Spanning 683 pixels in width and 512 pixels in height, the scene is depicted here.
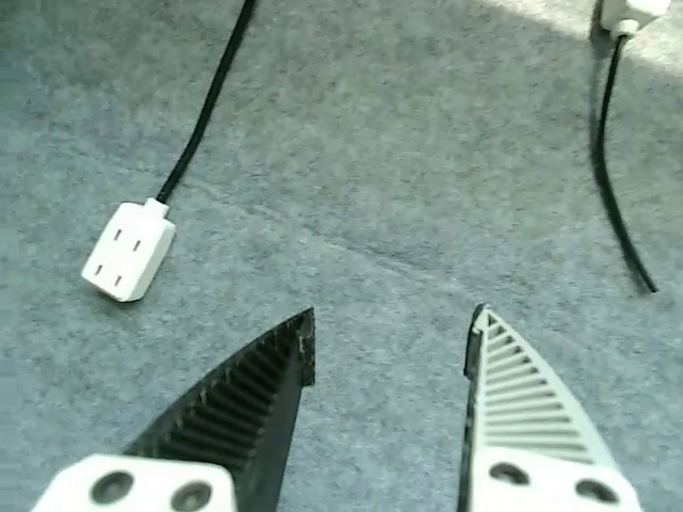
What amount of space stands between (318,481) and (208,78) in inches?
9.11

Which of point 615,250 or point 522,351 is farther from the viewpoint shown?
point 615,250

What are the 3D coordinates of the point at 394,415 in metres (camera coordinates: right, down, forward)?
(0.029, 0.086, 0.264)

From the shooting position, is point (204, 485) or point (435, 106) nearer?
point (204, 485)

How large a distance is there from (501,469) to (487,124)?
0.698ft

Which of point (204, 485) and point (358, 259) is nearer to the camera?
point (204, 485)

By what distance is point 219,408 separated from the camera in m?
0.093

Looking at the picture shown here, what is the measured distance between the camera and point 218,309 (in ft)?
0.888

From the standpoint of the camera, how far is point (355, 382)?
0.265 metres

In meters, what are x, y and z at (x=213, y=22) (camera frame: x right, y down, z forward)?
(-0.070, -0.128, 0.264)

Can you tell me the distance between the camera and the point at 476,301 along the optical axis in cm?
25.8

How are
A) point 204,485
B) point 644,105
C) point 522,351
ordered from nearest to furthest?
1. point 204,485
2. point 522,351
3. point 644,105

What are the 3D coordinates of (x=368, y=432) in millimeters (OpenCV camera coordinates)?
(15, 96, 266)

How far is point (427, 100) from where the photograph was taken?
256 millimetres

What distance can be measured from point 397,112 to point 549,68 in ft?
0.264

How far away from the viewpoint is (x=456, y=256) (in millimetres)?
258

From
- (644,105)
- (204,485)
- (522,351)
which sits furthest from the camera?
(644,105)

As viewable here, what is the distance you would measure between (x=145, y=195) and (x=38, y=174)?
0.211 feet

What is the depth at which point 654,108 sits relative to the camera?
0.810 feet

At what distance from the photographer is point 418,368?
10.31 inches

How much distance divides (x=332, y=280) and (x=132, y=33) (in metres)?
0.176

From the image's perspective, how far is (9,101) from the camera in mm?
276

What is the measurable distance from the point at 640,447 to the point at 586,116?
0.575ft
